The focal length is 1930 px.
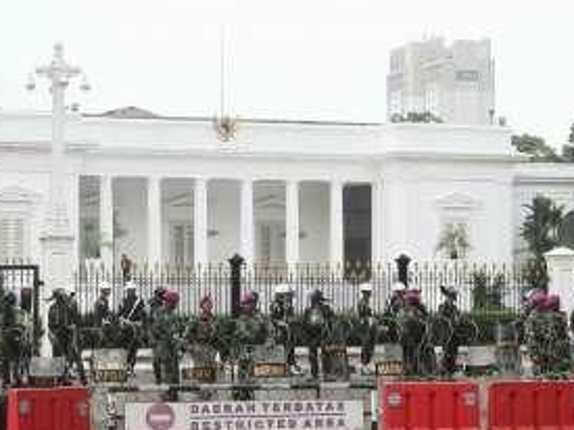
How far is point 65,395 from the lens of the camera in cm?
1791

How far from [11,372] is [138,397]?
7.42m

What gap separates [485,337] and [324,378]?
48.0 feet

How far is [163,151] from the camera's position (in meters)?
78.7

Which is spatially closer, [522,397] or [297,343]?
[522,397]

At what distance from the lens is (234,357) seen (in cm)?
2819

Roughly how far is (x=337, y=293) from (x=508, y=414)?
39835 millimetres

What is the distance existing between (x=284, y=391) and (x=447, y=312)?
6581 millimetres

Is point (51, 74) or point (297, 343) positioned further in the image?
point (51, 74)

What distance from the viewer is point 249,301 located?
94.6ft

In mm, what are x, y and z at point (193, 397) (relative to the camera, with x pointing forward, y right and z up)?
(25127, -1223, -2377)

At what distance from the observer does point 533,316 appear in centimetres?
2700

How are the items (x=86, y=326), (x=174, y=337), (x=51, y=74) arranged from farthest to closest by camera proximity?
1. (x=51, y=74)
2. (x=86, y=326)
3. (x=174, y=337)

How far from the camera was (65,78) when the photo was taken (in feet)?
125

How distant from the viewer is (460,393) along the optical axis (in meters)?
18.9

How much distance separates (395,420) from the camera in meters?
18.8

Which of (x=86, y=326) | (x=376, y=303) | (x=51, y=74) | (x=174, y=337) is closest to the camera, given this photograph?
(x=174, y=337)

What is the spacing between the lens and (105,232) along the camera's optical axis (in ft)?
258

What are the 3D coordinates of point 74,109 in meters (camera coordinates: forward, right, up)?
(79.08, -8.76, 4.34)

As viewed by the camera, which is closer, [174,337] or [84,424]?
[84,424]

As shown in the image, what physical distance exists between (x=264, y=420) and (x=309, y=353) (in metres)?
10.6

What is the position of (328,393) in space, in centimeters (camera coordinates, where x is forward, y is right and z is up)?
(2604, 56, -241)

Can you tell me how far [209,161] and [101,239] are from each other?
5.54 m
